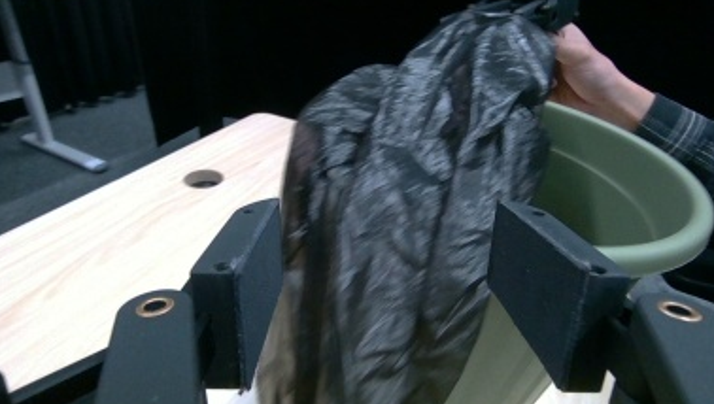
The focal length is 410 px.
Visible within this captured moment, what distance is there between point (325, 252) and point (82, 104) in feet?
8.752

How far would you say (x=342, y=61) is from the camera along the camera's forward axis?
1.540 meters

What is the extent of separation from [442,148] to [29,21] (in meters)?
2.485

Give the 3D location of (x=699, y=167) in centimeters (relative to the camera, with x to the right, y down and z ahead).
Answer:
(33.3, -3.4, 39.9)

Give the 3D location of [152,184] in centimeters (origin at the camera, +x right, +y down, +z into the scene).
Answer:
(-26.0, -2.3, 51.4)

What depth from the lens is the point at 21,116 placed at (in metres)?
2.039

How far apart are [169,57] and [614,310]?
1.728 meters

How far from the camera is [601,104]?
1.343 ft

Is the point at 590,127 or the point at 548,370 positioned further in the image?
the point at 590,127

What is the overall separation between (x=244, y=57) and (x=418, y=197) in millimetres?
1728

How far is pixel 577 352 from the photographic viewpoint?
0.243ft

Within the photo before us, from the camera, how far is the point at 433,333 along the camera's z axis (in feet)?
0.463

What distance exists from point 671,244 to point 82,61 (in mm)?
2678

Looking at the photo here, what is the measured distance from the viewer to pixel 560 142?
30.4 centimetres

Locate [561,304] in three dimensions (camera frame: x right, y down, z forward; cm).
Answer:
(3.8, 1.9, 7.7)

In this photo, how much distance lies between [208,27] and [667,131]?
1.564 meters

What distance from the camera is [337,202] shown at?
17.0cm

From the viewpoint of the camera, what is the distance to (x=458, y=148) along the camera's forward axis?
174mm

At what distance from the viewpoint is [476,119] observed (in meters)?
0.179

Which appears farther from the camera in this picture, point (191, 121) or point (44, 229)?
point (191, 121)

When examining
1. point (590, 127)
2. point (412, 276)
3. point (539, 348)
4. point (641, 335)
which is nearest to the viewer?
point (641, 335)

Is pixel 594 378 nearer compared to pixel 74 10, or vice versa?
pixel 594 378

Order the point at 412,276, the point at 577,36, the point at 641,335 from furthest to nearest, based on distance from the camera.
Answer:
1. the point at 577,36
2. the point at 412,276
3. the point at 641,335
